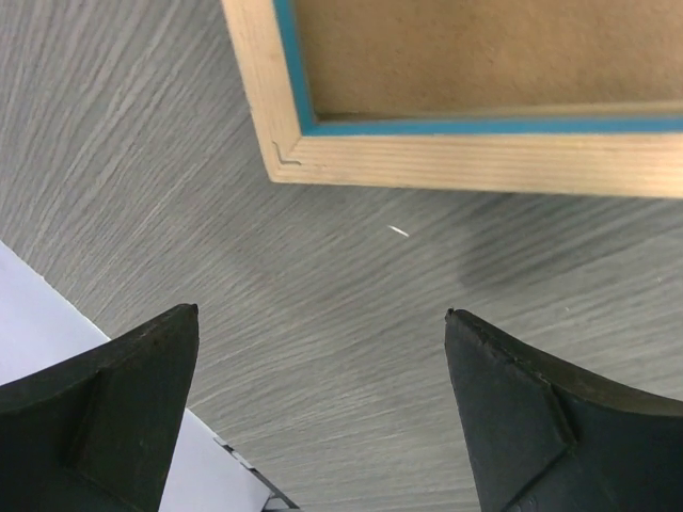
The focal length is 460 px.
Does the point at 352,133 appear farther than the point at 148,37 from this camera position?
No

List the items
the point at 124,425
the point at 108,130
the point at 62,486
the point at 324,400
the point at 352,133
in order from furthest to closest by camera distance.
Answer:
the point at 324,400 > the point at 108,130 > the point at 352,133 > the point at 124,425 > the point at 62,486

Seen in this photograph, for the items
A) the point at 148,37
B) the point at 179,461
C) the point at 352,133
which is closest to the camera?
the point at 352,133

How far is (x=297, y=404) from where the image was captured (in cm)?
24.8

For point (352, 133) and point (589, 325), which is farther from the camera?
point (589, 325)

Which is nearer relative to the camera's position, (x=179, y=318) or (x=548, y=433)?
(x=548, y=433)

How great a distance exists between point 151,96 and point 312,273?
3.47 inches

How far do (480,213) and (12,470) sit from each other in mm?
126

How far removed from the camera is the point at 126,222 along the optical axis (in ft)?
0.693

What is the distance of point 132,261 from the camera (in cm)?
22.8

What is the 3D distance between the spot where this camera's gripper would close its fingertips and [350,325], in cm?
4.7

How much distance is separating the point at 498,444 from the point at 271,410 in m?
0.181

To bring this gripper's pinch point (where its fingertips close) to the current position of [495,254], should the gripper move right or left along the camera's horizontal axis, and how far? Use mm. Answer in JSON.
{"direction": "right", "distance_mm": 56}

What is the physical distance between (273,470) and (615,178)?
11.20 inches

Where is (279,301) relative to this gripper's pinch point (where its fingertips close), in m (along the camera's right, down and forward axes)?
(-0.021, 0.001, 0.053)

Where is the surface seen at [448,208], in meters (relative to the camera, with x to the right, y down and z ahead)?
(0.033, -0.015, 0.145)

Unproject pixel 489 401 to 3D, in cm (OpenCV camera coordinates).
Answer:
(3.5, 3.4, 11.0)

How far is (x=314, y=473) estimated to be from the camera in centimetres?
28.9

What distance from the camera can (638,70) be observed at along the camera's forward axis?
0.345 feet

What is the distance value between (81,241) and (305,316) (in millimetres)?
129

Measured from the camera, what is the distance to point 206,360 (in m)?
0.256

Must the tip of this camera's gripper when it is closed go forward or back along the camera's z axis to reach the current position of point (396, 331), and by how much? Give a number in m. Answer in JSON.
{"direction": "forward", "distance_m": 0.037}

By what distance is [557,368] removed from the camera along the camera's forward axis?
0.303ft

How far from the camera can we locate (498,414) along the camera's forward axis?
0.104m

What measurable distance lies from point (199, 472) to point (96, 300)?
0.198 metres

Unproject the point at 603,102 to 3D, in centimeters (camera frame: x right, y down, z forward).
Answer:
(6.2, -3.6, 11.1)

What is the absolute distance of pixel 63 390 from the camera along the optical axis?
7.6 centimetres
